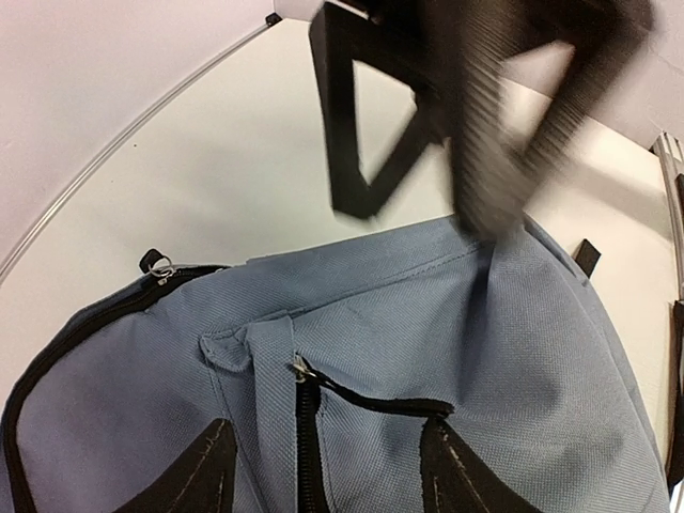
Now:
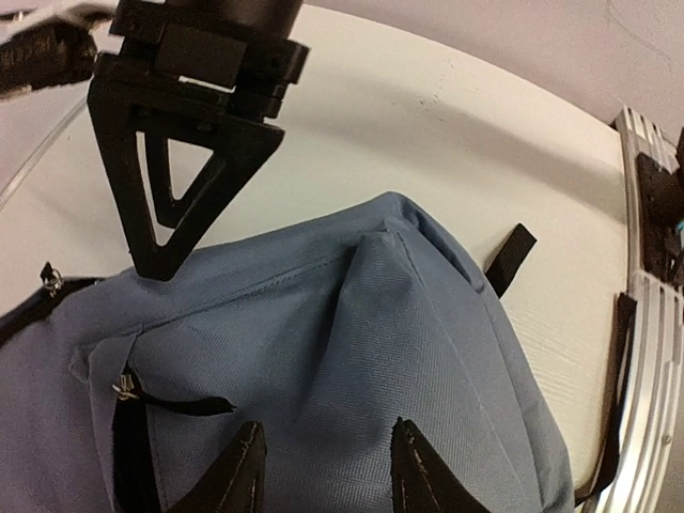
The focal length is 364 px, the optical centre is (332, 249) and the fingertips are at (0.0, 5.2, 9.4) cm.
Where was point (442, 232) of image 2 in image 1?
[545, 234]
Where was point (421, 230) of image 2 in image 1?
[528, 230]
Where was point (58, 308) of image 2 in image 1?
[169, 297]
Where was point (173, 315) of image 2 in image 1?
[322, 300]
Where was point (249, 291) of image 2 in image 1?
[398, 277]
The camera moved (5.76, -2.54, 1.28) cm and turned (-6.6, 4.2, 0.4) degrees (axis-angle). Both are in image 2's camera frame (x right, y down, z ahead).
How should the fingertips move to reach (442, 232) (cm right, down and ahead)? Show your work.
In image 1: (545, 234)
Lens distortion: too large to triangulate
Estimated depth ≈ 22.2 cm
Right of the camera ≈ 6.9 cm
Down from the camera ≈ -1.1 cm
Offset = (right, down, depth) − fingertips = (6.9, -1.1, 22.2) − (0.0, 5.2, 9.4) = (6.9, -6.3, 12.8) cm
If I closed now, would that point be between the fingertips? no
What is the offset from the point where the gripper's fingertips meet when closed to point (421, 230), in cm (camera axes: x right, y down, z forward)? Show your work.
In image 1: (528, 230)
Lens distortion: too large to triangulate
Estimated depth ≈ 22.2 cm
Right of the camera = (x − centre x) × depth ÷ focal length = (421 − 332) × 22.2 ÷ 364 = 5.4 cm
Down from the camera = (y − centre y) × depth ÷ focal length = (230 − 249) × 22.2 ÷ 364 = -1.2 cm
Offset = (right, down, depth) − fingertips = (5.4, -1.2, 22.2) − (0.0, 5.2, 9.4) = (5.4, -6.4, 12.8) cm
If I closed now, would that point be between the fingertips? no
